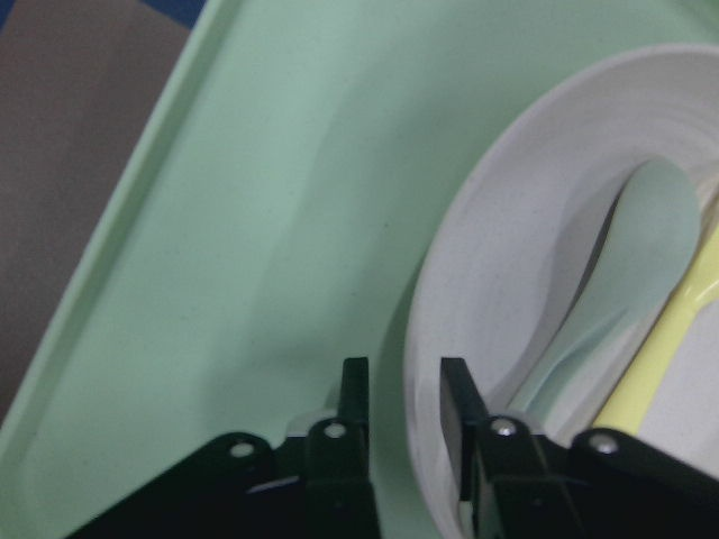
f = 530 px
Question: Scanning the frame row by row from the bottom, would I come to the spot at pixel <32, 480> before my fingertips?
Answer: Yep.

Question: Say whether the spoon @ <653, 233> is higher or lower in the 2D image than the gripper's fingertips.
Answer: Higher.

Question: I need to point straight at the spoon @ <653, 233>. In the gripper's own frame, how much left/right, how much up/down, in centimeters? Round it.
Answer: Right 8 centimeters, up 5 centimeters.

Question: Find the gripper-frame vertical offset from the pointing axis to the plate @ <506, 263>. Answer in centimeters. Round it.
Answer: Up 4 centimeters.

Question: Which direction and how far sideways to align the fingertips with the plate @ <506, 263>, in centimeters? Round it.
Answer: Right 3 centimeters.

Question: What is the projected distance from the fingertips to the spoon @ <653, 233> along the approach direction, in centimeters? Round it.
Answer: Approximately 2 centimeters.

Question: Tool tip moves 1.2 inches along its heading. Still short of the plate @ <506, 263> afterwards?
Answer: Nope.

